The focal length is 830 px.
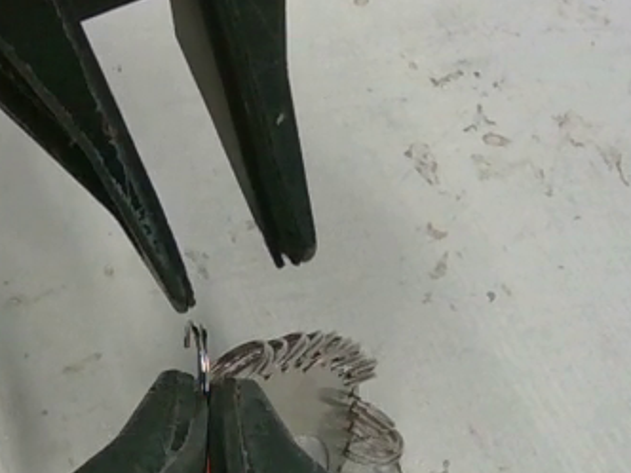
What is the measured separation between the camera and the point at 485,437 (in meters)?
0.270

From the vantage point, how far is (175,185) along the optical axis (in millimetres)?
326

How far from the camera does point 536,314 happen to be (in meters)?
0.299

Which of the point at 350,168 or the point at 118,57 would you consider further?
the point at 118,57

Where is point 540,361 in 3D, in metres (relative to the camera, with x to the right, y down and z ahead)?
(0.076, 0.043, 0.288)

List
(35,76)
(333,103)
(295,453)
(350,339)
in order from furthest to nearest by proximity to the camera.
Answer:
(333,103) → (350,339) → (35,76) → (295,453)

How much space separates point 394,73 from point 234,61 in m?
0.225

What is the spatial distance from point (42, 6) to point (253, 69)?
3.9 centimetres

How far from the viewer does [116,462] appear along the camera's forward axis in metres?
0.095

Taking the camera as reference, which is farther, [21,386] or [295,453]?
[21,386]

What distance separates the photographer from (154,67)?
0.366m

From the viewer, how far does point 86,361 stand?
0.277 metres

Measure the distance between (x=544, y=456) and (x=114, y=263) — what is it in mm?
163

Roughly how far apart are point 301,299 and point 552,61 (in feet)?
0.545

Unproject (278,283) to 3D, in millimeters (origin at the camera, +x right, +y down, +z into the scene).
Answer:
(-14, 18, 300)

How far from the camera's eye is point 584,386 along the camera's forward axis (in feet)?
0.929

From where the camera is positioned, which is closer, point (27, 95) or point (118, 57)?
point (27, 95)

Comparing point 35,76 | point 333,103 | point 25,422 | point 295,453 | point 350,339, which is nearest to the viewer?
point 295,453

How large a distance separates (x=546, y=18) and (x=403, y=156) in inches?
4.34

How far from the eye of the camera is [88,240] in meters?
0.307

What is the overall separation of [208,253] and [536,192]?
0.425 ft

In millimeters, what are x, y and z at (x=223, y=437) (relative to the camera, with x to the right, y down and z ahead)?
(-13, 28, 113)

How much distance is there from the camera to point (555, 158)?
0.344m
